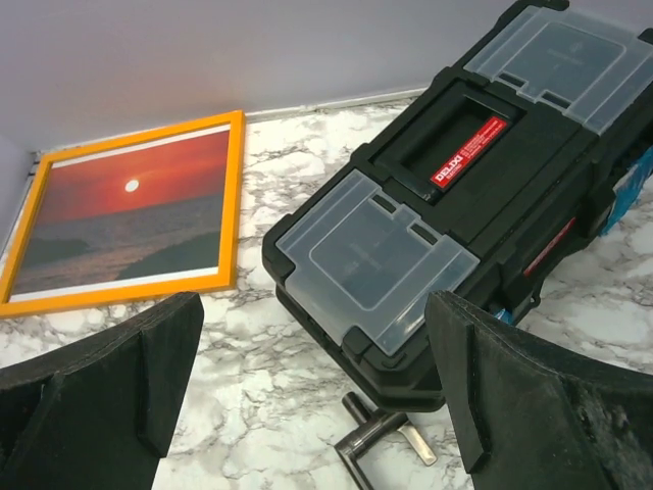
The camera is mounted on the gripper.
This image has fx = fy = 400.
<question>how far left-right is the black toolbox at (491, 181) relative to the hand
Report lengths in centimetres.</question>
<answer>Right: 14.3 centimetres</answer>
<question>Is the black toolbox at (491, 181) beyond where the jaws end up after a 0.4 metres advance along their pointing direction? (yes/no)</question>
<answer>No</answer>
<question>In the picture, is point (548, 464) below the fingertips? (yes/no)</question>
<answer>Yes</answer>
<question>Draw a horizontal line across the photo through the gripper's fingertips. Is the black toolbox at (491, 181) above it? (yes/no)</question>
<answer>Yes</answer>
